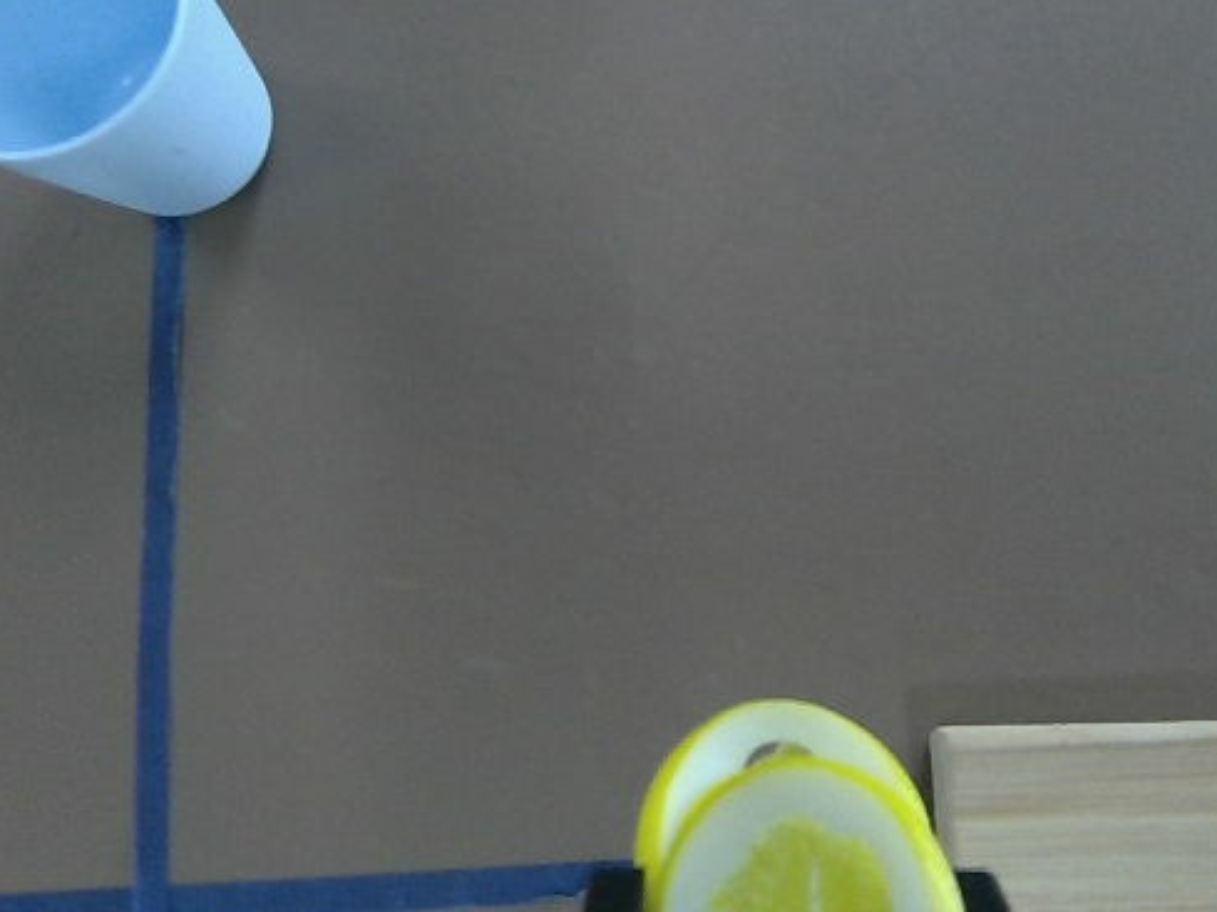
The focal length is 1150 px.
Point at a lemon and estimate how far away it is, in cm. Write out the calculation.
Pixel: (796, 836)
Endpoints: (679, 832), (930, 832)
Apparent size = 930 - 679 = 251 px
Actual size ≈ 3.2 cm
Distance = focal length * actual size / apparent size = 1150 * 3.2 / 251 = 14.7 cm
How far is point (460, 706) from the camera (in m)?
0.321
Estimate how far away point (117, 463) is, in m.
0.338
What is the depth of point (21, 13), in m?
0.314
